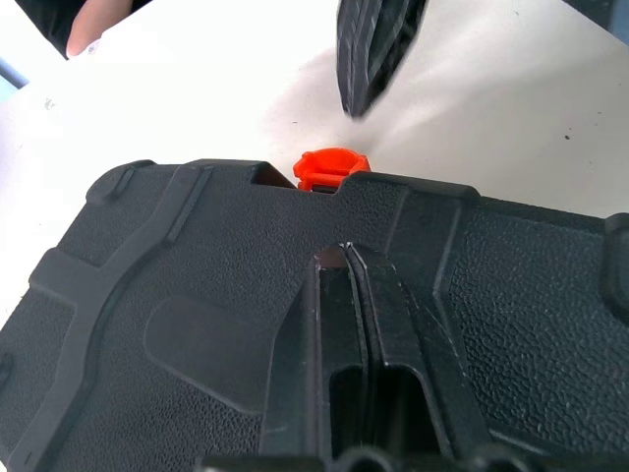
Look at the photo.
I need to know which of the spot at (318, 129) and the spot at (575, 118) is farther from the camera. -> the spot at (318, 129)
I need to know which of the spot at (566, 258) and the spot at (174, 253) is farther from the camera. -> the spot at (174, 253)
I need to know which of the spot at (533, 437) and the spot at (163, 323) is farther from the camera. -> the spot at (163, 323)
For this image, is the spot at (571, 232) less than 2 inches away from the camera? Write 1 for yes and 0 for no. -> 0
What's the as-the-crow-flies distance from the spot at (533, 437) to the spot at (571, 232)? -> 2.0 inches
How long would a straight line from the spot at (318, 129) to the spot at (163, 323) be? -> 5.4 inches
